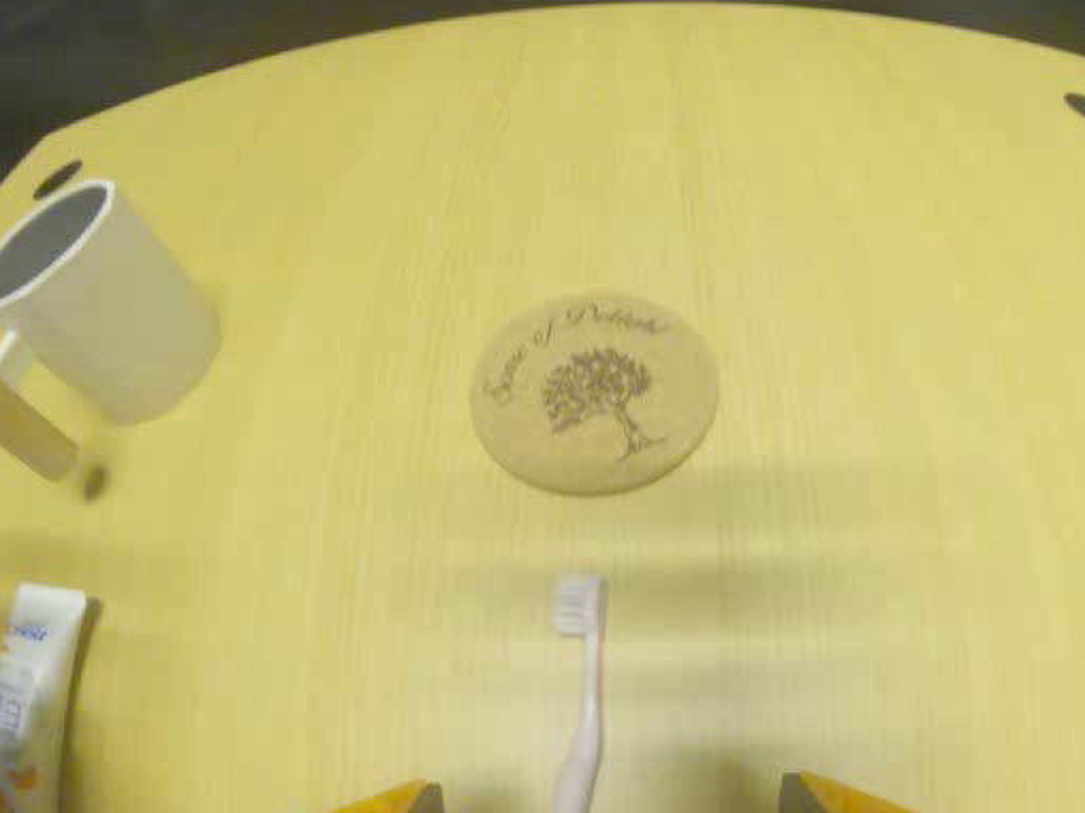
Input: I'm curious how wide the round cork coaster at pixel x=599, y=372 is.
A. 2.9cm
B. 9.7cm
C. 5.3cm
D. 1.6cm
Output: B
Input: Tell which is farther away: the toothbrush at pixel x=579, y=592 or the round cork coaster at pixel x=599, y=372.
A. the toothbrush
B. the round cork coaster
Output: B
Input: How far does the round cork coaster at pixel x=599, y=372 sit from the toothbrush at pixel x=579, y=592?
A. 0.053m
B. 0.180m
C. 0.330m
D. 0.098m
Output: D
